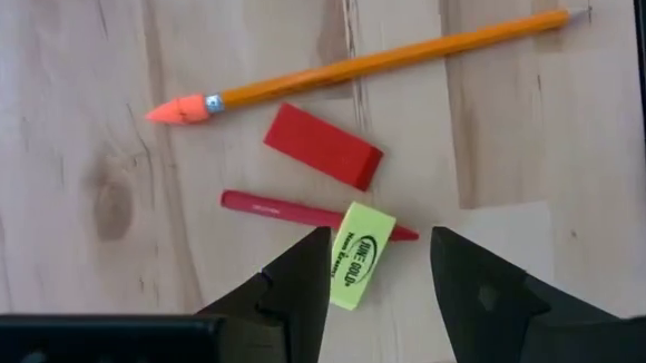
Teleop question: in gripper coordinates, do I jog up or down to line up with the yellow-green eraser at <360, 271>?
Move down.
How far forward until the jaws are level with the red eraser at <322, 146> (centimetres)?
About 5.8 centimetres, forward only.
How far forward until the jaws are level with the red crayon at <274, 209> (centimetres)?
About 4.9 centimetres, forward only.
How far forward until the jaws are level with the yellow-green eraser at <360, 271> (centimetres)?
About 3.5 centimetres, forward only.
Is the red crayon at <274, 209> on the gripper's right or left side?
Hmm, left.
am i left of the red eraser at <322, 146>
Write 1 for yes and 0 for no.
0
